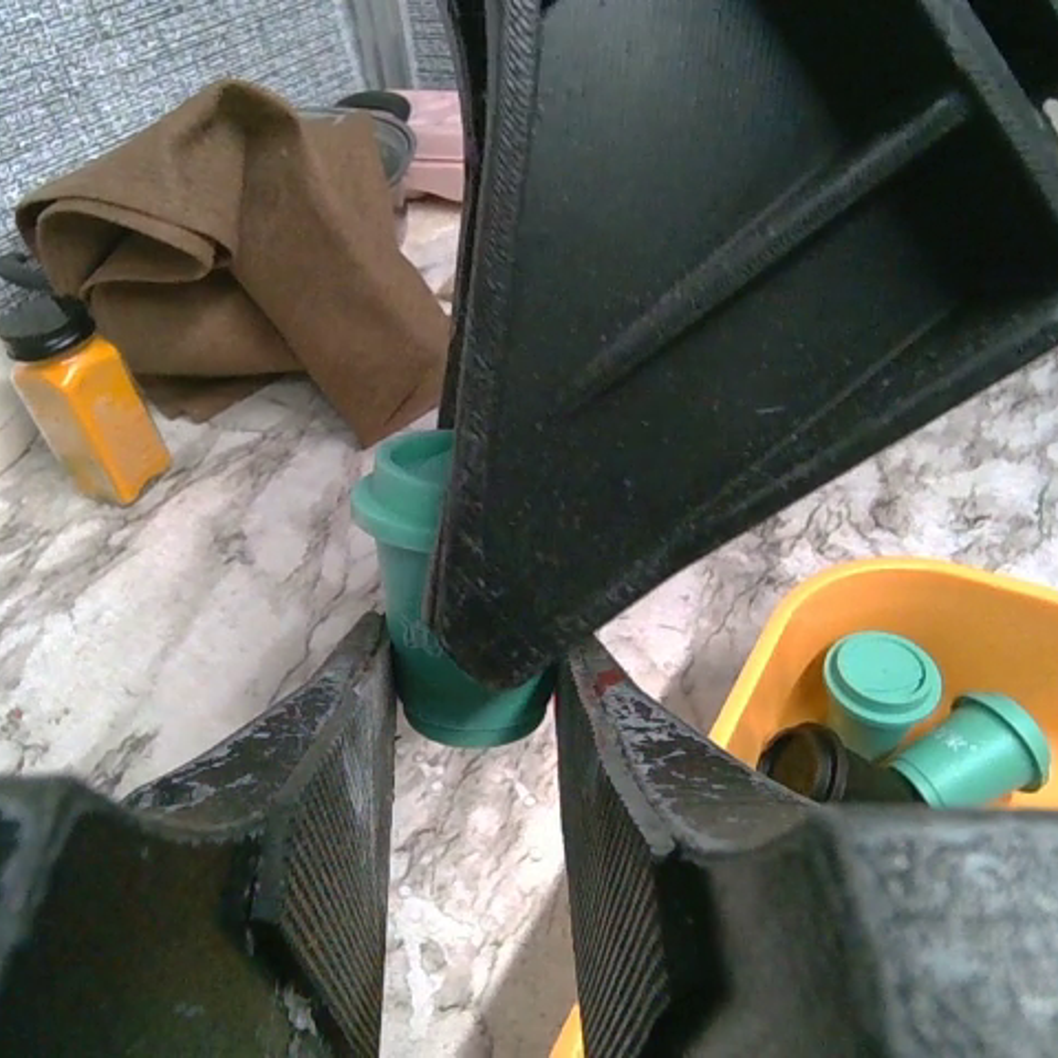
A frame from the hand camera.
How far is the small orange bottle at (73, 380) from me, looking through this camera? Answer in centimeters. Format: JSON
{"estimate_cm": 41.8}
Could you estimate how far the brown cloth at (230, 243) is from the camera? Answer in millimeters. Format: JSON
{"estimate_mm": 424}
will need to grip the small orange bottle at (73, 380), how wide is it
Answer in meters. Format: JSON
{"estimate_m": 0.053}
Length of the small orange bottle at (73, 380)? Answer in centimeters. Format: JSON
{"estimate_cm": 11.1}
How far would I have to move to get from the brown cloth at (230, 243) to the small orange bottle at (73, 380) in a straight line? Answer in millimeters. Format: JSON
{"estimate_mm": 101}
